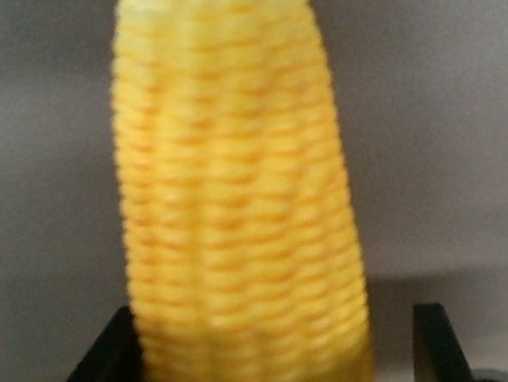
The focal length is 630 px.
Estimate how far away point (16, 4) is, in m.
0.13
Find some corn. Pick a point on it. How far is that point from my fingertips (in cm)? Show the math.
Where the fingertips would meet: pixel (283, 327), depth ≈ 16.4 cm
Corn: pixel (240, 233), depth ≈ 11.7 cm
Ahead = object depth − fingertip depth = 11.7 − 16.4 = -4.7 cm
Right of the fingertips ≈ -0.5 cm
Down from the fingertips ≈ -3.5 cm
Total distance = √(ahead² + right² + down²) = √((-4.7)² + (-0.5)² + (-3.5)²) = 5.9 cm
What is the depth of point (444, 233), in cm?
15.1
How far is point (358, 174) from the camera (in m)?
0.15
